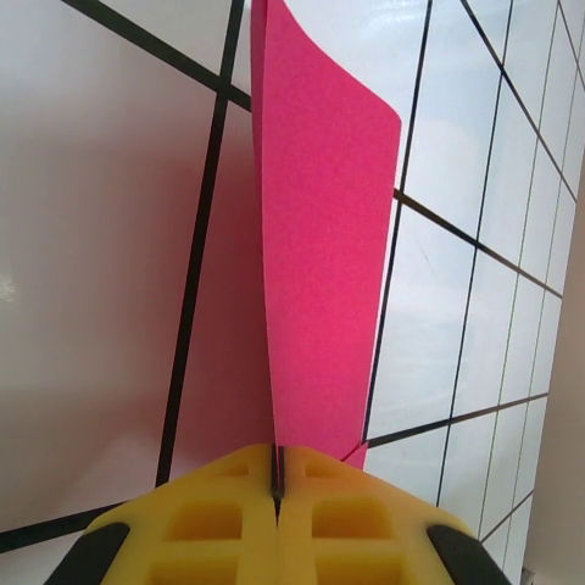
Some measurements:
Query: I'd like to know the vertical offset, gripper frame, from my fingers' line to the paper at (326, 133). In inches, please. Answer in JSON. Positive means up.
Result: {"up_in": 2.1}
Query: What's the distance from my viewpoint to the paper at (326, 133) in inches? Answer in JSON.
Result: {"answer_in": 5.1}
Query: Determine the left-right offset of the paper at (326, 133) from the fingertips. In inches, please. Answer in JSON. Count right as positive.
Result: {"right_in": 0.5}
